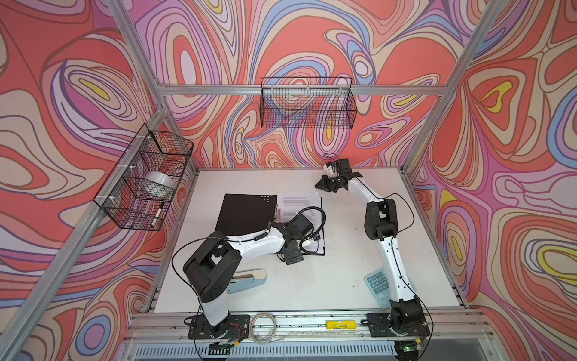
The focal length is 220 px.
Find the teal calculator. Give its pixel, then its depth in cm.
(377, 281), 83.4 cm
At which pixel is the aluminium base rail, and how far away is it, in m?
(452, 325), 0.767 m
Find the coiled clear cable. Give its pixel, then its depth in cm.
(252, 333), 73.2 cm
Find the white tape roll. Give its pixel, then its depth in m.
(160, 177), 0.754 m
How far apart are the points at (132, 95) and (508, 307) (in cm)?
143.2
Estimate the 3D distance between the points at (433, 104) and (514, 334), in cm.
88.7
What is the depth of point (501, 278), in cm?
69.9
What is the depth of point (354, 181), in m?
0.870
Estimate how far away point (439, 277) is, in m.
0.864
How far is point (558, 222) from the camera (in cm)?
55.2
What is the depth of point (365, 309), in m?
0.818
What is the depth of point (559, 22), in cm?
55.7
